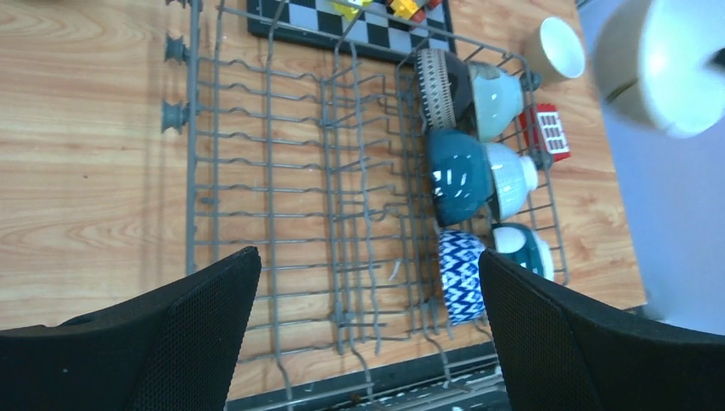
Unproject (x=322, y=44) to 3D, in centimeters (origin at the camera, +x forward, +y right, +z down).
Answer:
(46.9, -5.9, -21.0)

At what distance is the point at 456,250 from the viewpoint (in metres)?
0.406

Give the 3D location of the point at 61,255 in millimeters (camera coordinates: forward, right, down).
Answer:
(319, -269, 40)

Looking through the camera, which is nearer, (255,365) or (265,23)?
(255,365)

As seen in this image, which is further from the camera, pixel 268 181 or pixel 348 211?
pixel 348 211

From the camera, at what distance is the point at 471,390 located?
481 mm

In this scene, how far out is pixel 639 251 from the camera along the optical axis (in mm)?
749

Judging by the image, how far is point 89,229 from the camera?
0.332 m

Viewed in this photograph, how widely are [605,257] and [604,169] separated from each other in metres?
0.179

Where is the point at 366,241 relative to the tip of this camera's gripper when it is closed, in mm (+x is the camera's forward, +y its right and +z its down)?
(307, -3, 21)

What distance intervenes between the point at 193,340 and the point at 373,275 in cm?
36.2

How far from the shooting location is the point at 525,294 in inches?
4.09

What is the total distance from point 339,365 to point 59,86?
394 mm

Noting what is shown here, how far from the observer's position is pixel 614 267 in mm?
677

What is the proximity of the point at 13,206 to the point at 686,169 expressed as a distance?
3.179 feet

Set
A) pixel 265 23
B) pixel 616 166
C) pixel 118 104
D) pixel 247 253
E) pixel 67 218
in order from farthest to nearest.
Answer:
pixel 616 166
pixel 265 23
pixel 118 104
pixel 67 218
pixel 247 253

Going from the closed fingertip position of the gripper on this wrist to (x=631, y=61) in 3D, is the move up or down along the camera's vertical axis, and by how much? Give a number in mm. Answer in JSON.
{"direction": "up", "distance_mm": 118}

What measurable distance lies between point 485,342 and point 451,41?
1.488 feet

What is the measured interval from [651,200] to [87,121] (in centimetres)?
91.8

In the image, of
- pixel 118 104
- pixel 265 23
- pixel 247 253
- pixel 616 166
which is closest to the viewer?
pixel 247 253

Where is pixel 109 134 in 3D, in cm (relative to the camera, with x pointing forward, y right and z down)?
(35.5, -25.3, -7.2)

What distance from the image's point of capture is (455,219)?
430mm

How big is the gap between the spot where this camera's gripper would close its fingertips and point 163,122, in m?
0.238

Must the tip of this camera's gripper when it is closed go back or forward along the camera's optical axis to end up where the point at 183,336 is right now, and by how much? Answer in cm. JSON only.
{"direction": "back", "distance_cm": 6.1}

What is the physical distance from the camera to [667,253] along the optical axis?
710 millimetres

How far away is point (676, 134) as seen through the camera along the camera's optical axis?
0.851 ft

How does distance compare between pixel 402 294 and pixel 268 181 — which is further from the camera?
pixel 402 294
